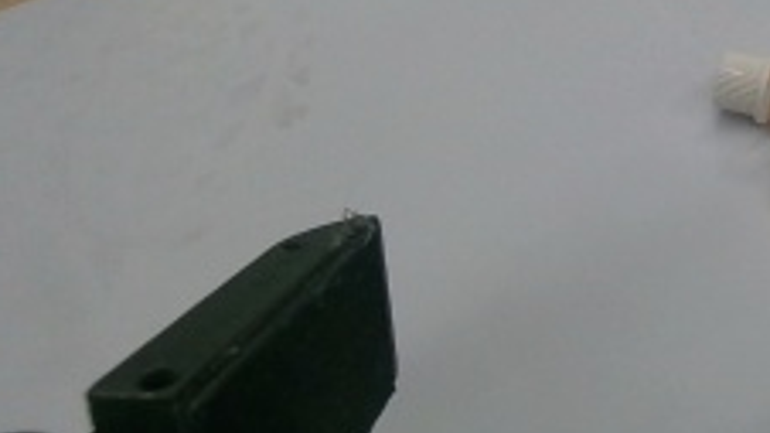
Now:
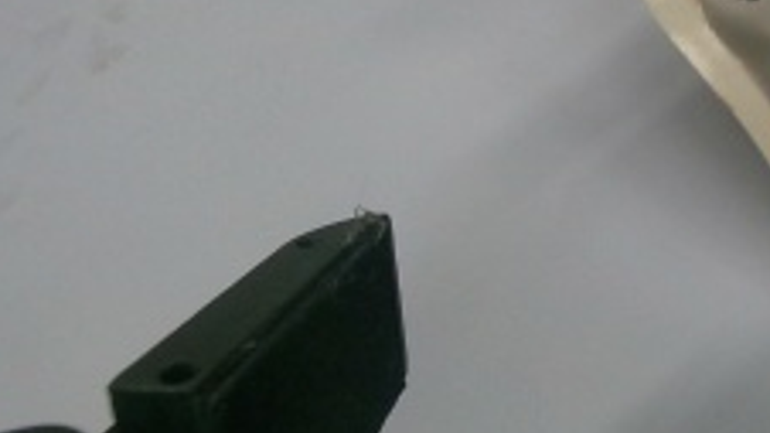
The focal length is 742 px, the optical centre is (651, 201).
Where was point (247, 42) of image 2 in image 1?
[412, 113]
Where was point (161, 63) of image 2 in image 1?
[337, 124]
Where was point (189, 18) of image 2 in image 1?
[363, 87]
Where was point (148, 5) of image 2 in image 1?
[329, 72]
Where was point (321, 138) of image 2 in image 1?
[474, 205]
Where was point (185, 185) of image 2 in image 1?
hidden
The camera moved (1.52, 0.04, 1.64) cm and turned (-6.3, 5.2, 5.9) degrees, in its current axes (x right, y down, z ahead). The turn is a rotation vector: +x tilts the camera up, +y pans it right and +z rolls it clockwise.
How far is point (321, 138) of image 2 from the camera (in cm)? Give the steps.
In image 1: (474, 205)
Lens distortion: small
Without the rotation = (474, 205) rotated by (6.3, -5.2, -5.9) degrees = (397, 145)
Disparity in x = 397 - 321 = 76 px
Pixels from centre = 397 - 651 = -254 px
Depth = (focal length · move right - pixels from centre · move ahead) / disparity = (742 · 1.52 - (-254) · 1.64) / 76 = (1127.84 - (-416.56)) / 76 = 1544.4 / 76 = 20.3 cm
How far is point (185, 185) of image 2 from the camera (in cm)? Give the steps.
In image 1: hidden, so can't triangulate
Depth by eye ≈ 19.7 cm
